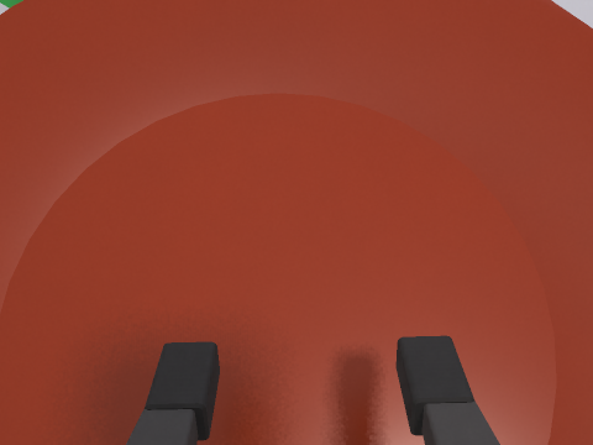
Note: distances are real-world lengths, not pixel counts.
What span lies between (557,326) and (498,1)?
9.9cm

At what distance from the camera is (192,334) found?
0.16 m

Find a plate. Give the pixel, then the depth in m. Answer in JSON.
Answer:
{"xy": [290, 221], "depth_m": 0.175}

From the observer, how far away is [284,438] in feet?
0.50

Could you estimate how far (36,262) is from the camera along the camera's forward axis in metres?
0.17

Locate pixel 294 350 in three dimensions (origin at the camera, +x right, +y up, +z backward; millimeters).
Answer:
(-1, -34, -161)

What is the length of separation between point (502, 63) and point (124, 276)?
12.7 centimetres

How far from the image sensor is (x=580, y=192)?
169 millimetres

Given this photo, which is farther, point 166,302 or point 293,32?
point 293,32

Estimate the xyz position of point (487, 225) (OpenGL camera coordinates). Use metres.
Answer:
(0.054, -0.001, -0.173)

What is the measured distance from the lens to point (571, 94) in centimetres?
17.7

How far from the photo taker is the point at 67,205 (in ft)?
0.59

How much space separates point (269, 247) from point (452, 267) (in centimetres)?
5.1

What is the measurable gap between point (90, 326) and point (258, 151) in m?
0.07

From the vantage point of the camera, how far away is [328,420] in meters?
0.15

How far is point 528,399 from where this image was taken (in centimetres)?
15.5
